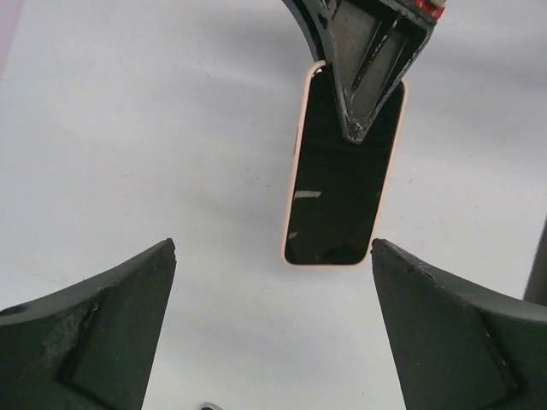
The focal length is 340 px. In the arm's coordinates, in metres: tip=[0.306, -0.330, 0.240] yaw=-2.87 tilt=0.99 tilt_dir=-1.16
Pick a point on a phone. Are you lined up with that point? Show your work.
Phone: pixel (343, 184)
Spot straight below the gripper: (300, 243)
Offset right in the image ~ 0.031 m
Offset up in the image ~ 0.042 m
Image right, in the arm's axes = (cos(yaw), sin(yaw)) = (cos(-2.87), sin(-2.87)) = (-0.963, -0.268)
Image up, in the arm's axes = (-sin(yaw), cos(yaw)) = (0.268, -0.963)
Move = offset right * image right + offset up * image up = 0.031 * (-0.963, -0.268) + 0.042 * (0.268, -0.963) = (-0.019, -0.049) m
Goal = tip + move = (0.306, -0.330) + (-0.019, -0.049) = (0.287, -0.379) m
Length of the move = sqrt((-0.019)**2 + (-0.049)**2) = 0.053 m
Lined up (within 0.02 m)? 0.053 >= 0.02, so no
